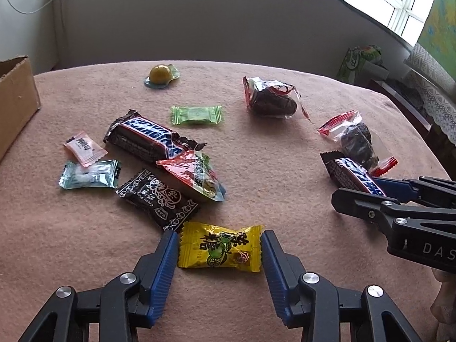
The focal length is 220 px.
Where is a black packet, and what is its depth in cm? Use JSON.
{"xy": [158, 198], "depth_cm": 13.2}
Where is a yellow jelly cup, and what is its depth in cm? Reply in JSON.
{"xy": [160, 76], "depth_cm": 22.3}
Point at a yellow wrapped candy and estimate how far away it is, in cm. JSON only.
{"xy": [220, 246], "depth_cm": 11.8}
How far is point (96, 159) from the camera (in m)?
0.15
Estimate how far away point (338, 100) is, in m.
0.29
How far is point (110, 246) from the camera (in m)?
0.11
